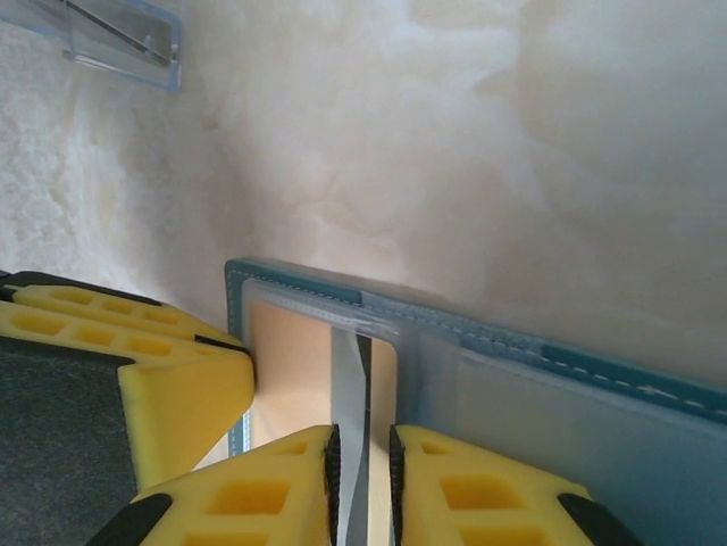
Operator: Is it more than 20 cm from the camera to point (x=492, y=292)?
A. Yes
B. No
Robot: B.
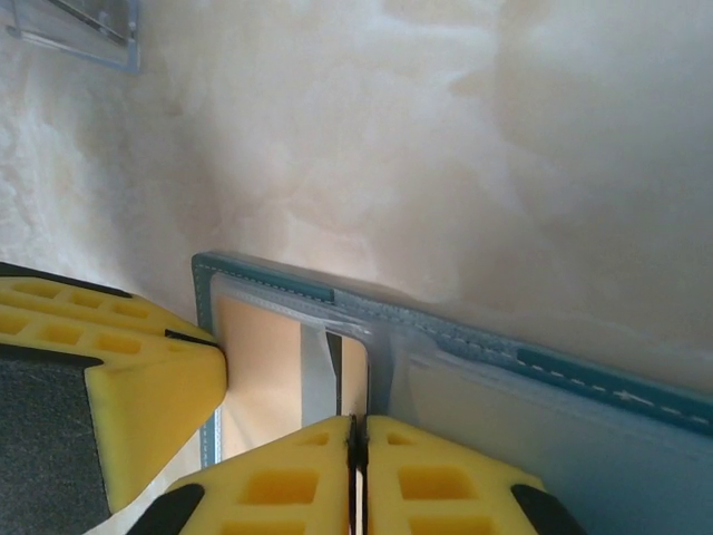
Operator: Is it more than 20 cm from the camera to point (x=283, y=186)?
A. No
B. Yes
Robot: A.
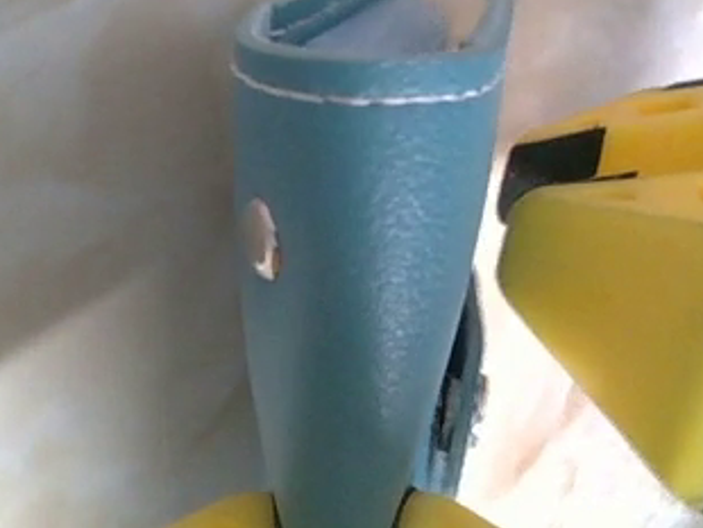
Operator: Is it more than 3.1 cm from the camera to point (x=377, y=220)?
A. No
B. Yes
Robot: B.
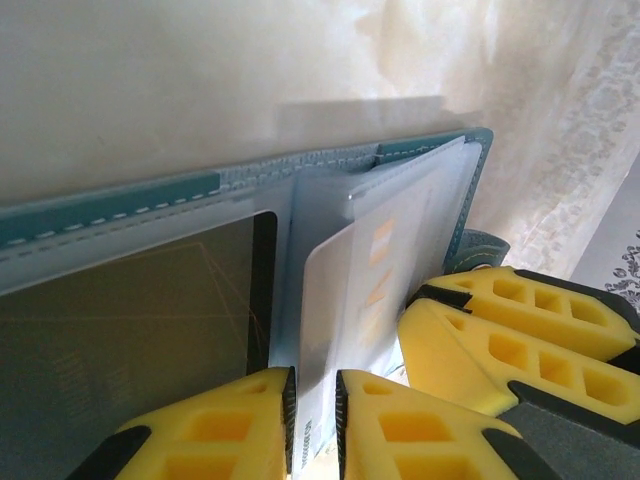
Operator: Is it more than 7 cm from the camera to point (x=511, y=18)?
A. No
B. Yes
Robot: B.
